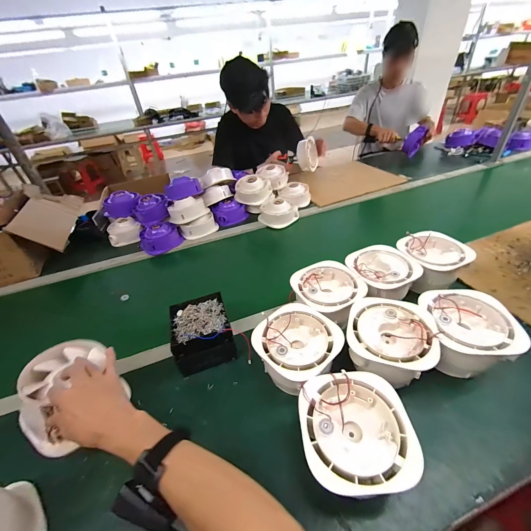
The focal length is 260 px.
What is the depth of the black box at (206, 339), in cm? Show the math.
Endpoints: (188, 301), (209, 368)
Actual size ≈ 15.5 cm
Size in the image = √((209 - 188)² + (368 - 301)²) = 70 px
Distance = focal length × actual size / size in the image = 260 × 15.5 / 70 = 57.6 cm
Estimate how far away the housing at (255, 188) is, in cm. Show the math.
Endpoints: (235, 190), (272, 190)
Actual size ≈ 15.0 cm
Size in the image = 272 - 235 = 37 px
Distance = focal length × actual size / size in the image = 260 × 15.0 / 37 = 105.4 cm
